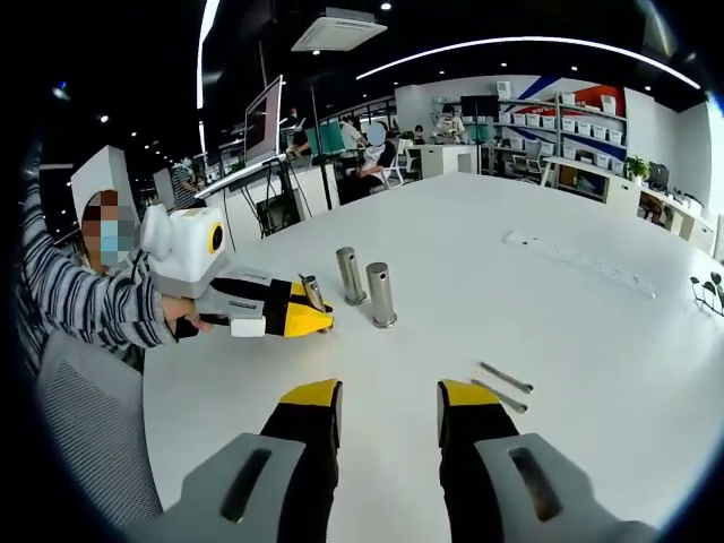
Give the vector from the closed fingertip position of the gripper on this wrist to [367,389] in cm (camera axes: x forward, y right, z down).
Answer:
(5.4, -1.2, 2.9)

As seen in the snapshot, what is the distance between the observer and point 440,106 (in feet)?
14.353

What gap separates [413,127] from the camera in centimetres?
501.8

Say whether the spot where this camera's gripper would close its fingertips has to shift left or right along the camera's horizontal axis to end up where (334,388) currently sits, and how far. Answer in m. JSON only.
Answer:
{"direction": "left", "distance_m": 0.023}

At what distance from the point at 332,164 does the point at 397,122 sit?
442.5cm

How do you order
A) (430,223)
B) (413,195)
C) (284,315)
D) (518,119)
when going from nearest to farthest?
(284,315), (430,223), (413,195), (518,119)

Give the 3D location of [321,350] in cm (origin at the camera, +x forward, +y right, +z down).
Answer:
(22.2, -5.3, 7.1)

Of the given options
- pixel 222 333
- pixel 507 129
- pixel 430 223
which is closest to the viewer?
pixel 222 333

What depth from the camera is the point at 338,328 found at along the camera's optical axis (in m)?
0.245

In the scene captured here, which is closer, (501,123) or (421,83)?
(501,123)

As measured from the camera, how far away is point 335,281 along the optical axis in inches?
12.77

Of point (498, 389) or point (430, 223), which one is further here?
point (430, 223)

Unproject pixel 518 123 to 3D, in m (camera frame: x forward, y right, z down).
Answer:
(3.555, 2.937, -3.180)

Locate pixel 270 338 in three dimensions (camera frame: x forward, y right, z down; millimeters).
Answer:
(241, -117, 68)

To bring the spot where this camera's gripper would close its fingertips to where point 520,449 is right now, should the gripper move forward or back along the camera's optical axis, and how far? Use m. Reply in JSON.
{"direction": "back", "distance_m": 0.084}

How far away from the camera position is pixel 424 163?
3.257m

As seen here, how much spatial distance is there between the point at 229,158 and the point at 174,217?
462.6cm

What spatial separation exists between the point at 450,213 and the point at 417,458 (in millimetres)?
478

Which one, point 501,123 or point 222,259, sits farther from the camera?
point 501,123

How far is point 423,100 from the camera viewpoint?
455.1cm

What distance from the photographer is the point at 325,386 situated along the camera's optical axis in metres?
0.098

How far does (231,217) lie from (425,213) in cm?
181.2

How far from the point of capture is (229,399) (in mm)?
173

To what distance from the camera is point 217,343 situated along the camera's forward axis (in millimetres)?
239

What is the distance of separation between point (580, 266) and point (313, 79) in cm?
197.1

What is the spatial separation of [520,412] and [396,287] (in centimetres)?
19.9

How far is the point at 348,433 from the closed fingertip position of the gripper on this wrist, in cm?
6.1
